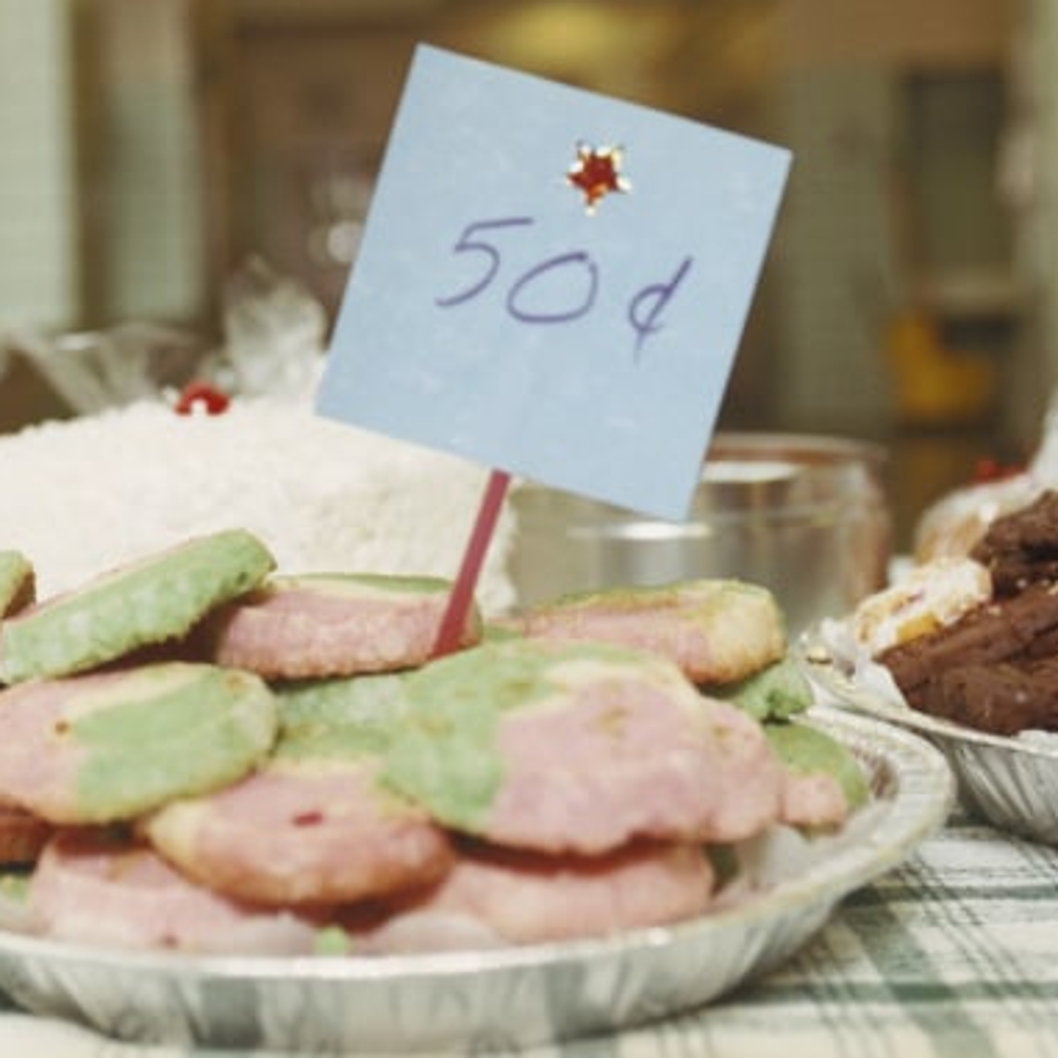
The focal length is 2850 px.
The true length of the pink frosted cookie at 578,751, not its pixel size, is 0.076 meters.
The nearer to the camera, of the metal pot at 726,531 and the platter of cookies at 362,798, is the platter of cookies.
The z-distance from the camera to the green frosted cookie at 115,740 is 0.568 meters.
